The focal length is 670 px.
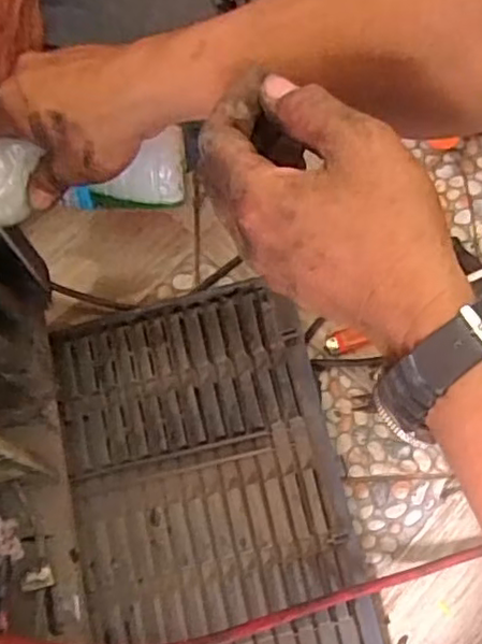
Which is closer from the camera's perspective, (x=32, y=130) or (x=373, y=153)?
(x=373, y=153)

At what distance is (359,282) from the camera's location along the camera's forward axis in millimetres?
277

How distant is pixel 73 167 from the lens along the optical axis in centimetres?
44.6

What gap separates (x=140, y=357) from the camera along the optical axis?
689 millimetres

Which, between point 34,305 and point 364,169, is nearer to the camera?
point 364,169

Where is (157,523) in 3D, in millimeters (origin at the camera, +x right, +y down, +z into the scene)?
(-78, 191, 619)

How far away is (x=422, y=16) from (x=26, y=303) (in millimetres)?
417

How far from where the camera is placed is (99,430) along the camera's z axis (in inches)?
26.09

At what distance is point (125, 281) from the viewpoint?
761mm

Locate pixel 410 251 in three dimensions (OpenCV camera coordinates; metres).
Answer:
(0.068, -0.027, 0.269)

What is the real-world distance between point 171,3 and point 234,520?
0.441 m

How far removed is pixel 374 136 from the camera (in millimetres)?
280

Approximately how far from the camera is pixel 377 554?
598mm

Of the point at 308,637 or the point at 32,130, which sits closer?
the point at 32,130

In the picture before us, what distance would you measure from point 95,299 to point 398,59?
455 mm

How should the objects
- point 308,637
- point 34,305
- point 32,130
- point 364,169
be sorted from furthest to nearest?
point 34,305 > point 308,637 > point 32,130 > point 364,169

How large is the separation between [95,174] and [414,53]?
20.8 cm

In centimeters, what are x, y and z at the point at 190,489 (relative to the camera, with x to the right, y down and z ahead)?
(-4.7, 16.2, 62.6)

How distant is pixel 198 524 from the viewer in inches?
24.16

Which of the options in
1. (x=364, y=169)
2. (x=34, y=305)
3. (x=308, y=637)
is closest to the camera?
(x=364, y=169)

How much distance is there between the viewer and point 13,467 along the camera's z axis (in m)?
0.510

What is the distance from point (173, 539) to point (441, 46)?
462 millimetres

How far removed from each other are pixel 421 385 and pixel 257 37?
0.208 m
